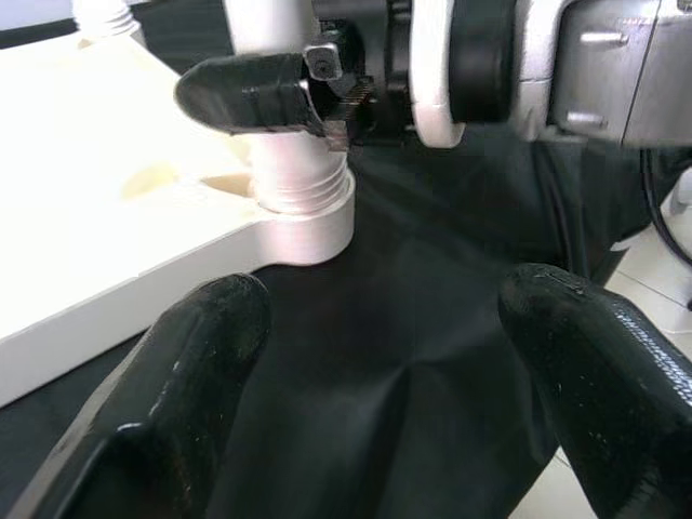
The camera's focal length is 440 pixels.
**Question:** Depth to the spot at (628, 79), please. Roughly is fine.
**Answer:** 114 mm

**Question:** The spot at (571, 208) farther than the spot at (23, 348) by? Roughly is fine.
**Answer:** 104 mm

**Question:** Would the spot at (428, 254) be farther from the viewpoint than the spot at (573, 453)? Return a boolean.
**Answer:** true

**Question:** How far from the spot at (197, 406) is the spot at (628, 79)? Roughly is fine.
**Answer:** 127 mm

